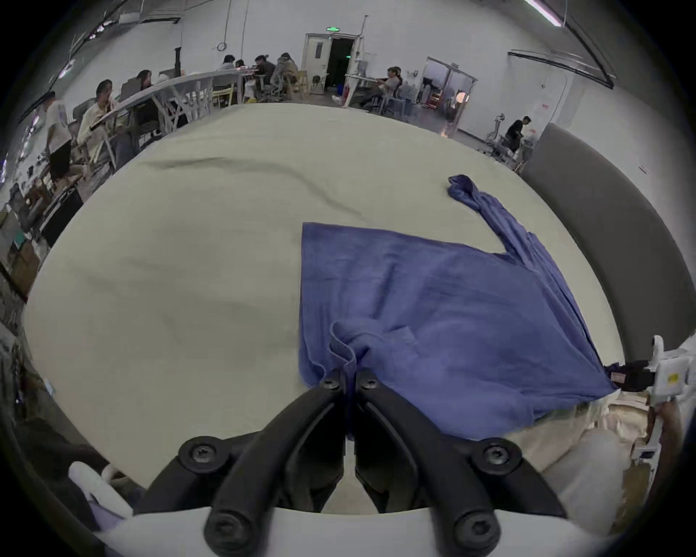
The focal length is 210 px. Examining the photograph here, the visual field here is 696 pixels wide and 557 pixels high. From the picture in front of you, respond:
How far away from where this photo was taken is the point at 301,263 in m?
0.235

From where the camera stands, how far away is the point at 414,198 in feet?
1.225

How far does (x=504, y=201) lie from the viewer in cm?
51.6

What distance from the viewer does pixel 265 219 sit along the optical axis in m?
0.267

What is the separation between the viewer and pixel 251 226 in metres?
0.255

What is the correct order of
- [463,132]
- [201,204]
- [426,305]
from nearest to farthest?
1. [426,305]
2. [201,204]
3. [463,132]

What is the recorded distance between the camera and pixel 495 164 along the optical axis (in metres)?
0.927

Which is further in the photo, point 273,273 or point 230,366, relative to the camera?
point 273,273

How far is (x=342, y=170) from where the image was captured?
38.6cm

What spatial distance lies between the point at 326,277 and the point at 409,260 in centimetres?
10.4

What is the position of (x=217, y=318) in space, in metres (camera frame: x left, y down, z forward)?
(0.131, 0.039, 0.178)

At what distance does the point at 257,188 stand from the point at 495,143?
5252 mm

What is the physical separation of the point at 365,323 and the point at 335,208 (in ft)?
0.619

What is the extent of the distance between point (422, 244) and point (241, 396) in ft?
0.947

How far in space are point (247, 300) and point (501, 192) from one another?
840mm

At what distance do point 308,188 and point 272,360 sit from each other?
0.905ft

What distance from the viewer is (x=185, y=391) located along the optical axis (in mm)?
130

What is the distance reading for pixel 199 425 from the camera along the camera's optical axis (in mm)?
117

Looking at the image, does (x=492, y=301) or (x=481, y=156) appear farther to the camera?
(x=481, y=156)

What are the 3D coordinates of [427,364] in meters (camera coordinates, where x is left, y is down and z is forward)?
(-0.070, 0.076, 0.164)

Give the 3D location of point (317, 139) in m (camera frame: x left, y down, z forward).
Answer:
(0.087, -0.392, 0.489)

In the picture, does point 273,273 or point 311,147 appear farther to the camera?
point 311,147

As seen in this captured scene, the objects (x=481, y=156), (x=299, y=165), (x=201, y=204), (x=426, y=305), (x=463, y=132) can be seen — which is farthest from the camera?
(x=463, y=132)
